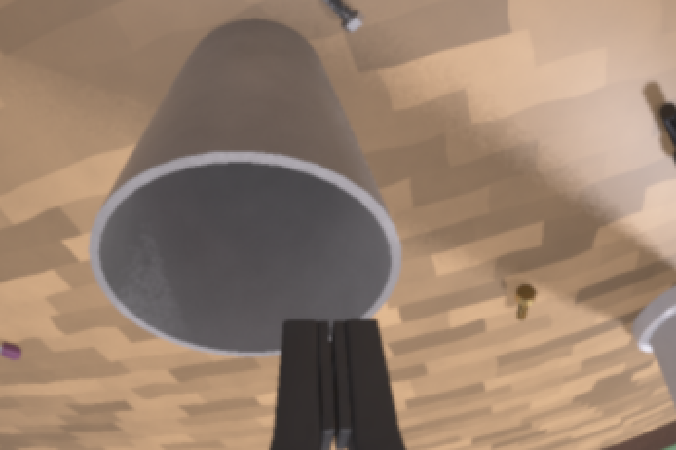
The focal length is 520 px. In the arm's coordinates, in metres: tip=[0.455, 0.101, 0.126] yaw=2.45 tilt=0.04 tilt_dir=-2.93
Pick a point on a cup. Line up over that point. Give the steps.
Cup: pixel (246, 219)
Where the gripper would land: (303, 64)
Offset right in the image ≈ -0.025 m
Offset up in the image ≈ -0.047 m
Image right, in the arm's axes = (cos(yaw), sin(yaw)) = (cos(2.45), sin(2.45)) = (-0.770, 0.638)
Image up, in the arm's axes = (-sin(yaw), cos(yaw)) = (-0.638, -0.770)
Move = offset right × image right + offset up × image up = -0.025 × (-0.770, 0.638) + (-0.047) × (-0.638, -0.770) = (0.049, 0.020) m
Goal = tip + move = (0.455, 0.101) + (0.049, 0.020) = (0.504, 0.121) m
Distance to move = √(0.049² + 0.020²) = 0.053 m
Lined up to begin with (within 0.02 m)? 0.053 ≥ 0.02, so no
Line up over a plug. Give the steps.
Plug: pixel (6, 349)
Where the gripper would land: (303, 64)
Offset right in the image ≈ -0.241 m
Offset up in the image ≈ -0.246 m
Image right, in the arm's axes = (cos(yaw), sin(yaw)) = (cos(2.45), sin(2.45)) = (-0.770, 0.638)
Image up, in the arm's axes = (-sin(yaw), cos(yaw)) = (-0.638, -0.770)
Move = offset right × image right + offset up × image up = -0.241 × (-0.770, 0.638) + (-0.246) × (-0.638, -0.770) = (0.343, 0.036) m
Goal = tip + move = (0.455, 0.101) + (0.343, 0.036) = (0.798, 0.137) m
Distance to move = √(0.343² + 0.036²) = 0.345 m
Lined up to begin with (within 0.02 m)? 0.345 ≥ 0.02, so no
